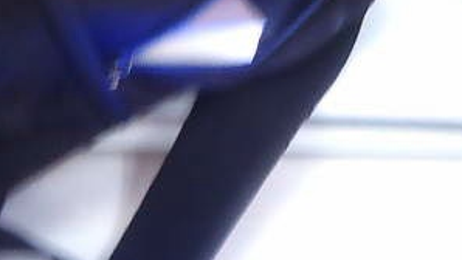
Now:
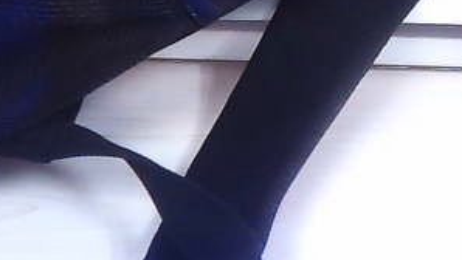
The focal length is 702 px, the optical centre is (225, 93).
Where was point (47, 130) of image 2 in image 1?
out of view
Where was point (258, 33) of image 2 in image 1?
[176, 128]
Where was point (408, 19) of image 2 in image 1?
[313, 113]
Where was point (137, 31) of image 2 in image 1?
[58, 136]
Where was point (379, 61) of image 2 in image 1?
[288, 149]
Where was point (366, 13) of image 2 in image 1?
[271, 113]
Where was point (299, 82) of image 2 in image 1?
[210, 179]
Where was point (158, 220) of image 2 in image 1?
out of view
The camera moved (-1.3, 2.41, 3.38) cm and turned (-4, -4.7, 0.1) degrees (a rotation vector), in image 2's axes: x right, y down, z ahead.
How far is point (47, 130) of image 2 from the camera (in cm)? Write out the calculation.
Match in image 1: out of view, so can't triangulate
Depth by eye ≈ 30.0 cm
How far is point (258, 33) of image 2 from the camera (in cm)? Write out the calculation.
Match in image 1: (176, 128)
Lens distortion: small
Without the rotation = (176, 128) rotated by (4, 4.7, -0.1) degrees = (234, 79)
Parallax in y = 79 − 33 = 46 px
Pixels from centre = 79 − 93 = -14 px
Depth = (focal length × move down − pixels from centre × move ahead) ÷ parallax = (702 × 2.41 − (-14) × 3.38) ÷ 46 = (1691.82 − (-47.32)) ÷ 46 = 1739.14 ÷ 46 = 37.8 cm
